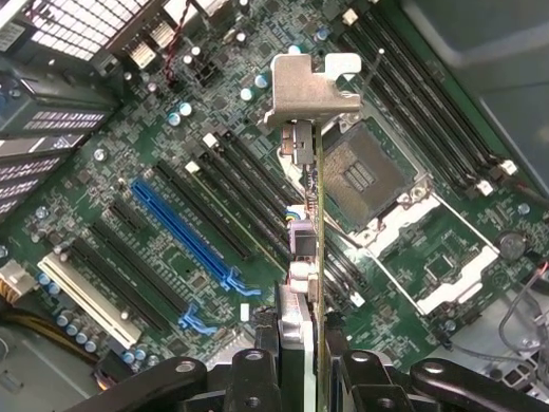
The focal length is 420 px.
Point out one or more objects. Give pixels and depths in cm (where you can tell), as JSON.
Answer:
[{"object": "gpu", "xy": [315, 218]}, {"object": "silver bracket", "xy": [313, 92]}, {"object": "empty processor socket", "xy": [370, 170], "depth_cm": 28.7}]

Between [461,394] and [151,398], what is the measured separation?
0.069 meters

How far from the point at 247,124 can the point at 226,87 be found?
28 millimetres

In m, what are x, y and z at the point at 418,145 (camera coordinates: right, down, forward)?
(0.099, -0.042, 0.286)

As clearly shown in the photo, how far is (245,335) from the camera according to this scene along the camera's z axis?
1.008 ft

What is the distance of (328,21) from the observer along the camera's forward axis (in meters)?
0.268

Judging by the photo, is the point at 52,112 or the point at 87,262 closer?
the point at 52,112

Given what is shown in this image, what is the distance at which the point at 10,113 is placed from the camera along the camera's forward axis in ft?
0.557

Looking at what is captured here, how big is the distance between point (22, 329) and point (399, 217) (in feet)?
0.880

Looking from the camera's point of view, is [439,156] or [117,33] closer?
[117,33]

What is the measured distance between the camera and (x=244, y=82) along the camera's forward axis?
27.5 cm

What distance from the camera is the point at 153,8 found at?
0.786 feet

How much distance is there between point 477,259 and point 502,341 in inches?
4.47

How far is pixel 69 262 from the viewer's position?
29.2cm

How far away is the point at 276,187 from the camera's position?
286 mm

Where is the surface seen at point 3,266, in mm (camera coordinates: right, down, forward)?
(-185, 41, 281)

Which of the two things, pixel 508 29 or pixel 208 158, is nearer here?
pixel 508 29

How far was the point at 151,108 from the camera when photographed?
27.6cm
